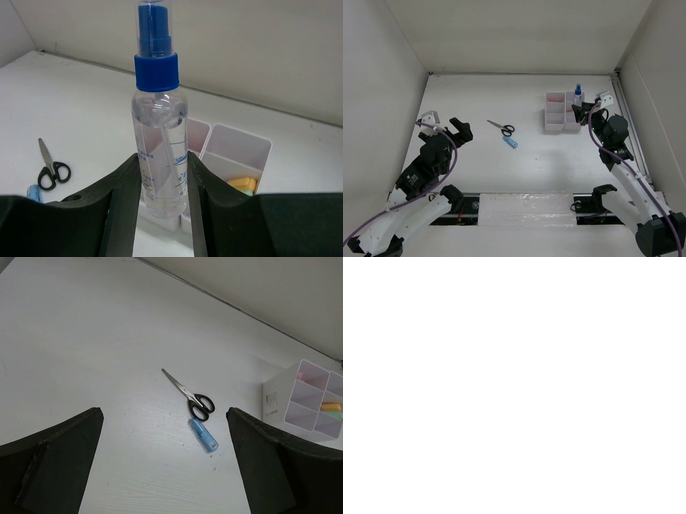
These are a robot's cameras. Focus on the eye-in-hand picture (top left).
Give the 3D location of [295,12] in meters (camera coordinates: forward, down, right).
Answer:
(0.410, -0.229, 0.241)

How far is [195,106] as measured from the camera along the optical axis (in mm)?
579

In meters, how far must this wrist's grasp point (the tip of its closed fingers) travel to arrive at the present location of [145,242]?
0.27

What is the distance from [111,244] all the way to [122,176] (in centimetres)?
3.2

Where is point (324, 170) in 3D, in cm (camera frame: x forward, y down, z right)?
(44.2, 8.5, 32.0)

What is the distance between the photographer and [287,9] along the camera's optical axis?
411 mm

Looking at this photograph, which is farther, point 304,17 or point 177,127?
point 304,17

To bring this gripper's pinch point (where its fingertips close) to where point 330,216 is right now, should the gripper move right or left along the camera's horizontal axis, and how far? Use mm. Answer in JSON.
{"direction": "right", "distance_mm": 29}

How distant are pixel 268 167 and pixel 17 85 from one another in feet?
2.47

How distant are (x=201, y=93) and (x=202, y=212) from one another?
1.833 ft

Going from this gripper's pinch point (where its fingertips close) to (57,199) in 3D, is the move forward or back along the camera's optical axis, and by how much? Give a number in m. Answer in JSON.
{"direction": "forward", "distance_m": 0.258}

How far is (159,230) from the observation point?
1.199ft

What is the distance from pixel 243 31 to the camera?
1.560 ft

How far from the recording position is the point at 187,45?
0.56 metres

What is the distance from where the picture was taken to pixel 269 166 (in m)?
0.45

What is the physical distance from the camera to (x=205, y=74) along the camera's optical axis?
0.60 m

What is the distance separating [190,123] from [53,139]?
0.35 meters

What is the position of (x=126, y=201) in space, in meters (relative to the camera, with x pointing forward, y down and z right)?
(0.094, 0.032, -0.021)

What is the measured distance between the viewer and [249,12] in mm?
443

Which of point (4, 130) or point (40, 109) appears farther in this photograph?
point (40, 109)

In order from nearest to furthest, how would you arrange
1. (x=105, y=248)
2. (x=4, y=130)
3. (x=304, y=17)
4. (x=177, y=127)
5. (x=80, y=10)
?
(x=105, y=248)
(x=177, y=127)
(x=304, y=17)
(x=4, y=130)
(x=80, y=10)

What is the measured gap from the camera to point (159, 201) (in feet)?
0.43

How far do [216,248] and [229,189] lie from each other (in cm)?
2.6

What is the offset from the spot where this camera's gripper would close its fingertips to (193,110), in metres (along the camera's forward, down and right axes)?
(0.420, -0.071, 0.062)

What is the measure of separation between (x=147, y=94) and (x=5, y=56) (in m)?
0.93

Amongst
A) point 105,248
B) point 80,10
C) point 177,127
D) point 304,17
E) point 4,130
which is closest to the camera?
point 105,248

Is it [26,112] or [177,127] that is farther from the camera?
[26,112]
